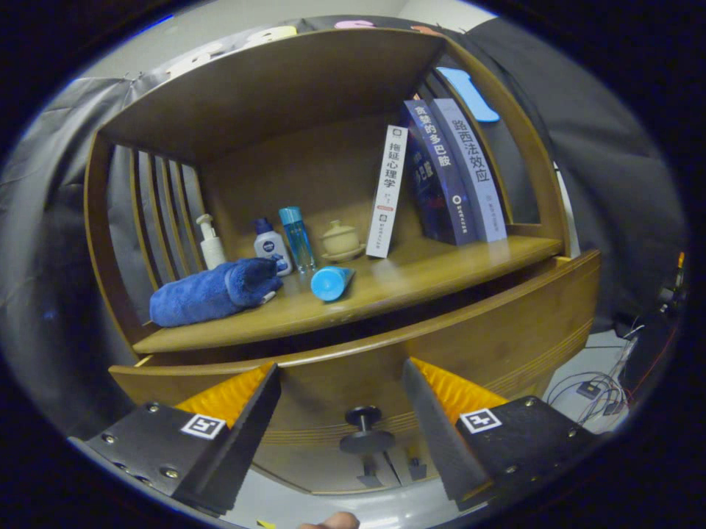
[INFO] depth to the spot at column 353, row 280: 0.280 m
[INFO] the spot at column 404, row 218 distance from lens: 0.504 m
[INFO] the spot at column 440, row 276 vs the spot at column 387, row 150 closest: The spot at column 440, row 276
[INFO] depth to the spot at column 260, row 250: 0.449 m
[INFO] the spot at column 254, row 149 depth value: 0.479 m
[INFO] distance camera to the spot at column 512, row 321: 0.141 m
